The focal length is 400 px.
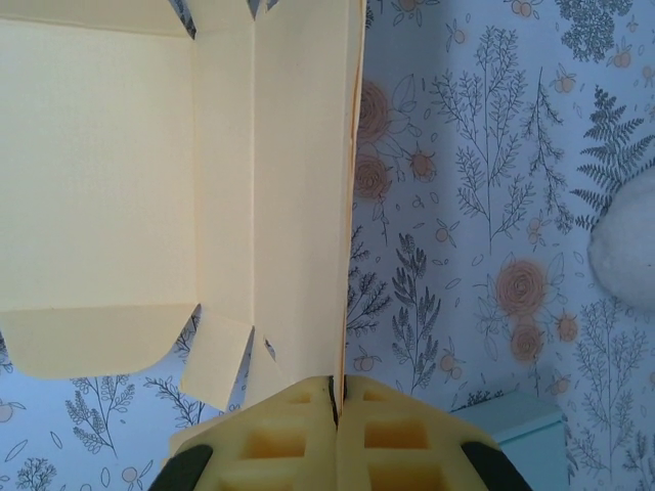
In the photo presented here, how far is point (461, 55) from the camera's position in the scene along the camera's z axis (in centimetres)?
26.5

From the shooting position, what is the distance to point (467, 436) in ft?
0.210

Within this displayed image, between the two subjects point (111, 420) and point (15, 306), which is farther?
point (111, 420)

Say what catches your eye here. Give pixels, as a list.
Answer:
- box (297, 184)

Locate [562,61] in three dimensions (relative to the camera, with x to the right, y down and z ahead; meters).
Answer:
(0.169, -0.134, 0.288)

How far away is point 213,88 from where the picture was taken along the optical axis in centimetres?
18.9

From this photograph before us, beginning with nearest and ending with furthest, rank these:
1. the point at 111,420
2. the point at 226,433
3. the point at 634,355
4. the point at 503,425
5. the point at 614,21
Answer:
the point at 226,433, the point at 111,420, the point at 503,425, the point at 614,21, the point at 634,355

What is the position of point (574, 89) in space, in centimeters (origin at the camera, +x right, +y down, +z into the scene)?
(18.1, -11.5, 29.3)

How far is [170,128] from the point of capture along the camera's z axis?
205 mm

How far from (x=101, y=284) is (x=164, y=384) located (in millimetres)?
66

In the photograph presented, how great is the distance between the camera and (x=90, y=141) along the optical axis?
19.6cm

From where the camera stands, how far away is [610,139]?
0.305m

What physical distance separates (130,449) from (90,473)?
0.023 meters

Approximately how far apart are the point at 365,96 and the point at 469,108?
0.075m

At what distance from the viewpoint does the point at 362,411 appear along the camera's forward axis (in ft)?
0.240

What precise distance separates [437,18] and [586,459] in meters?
0.356

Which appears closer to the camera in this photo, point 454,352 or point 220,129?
point 220,129

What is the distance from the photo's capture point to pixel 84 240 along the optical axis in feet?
0.664
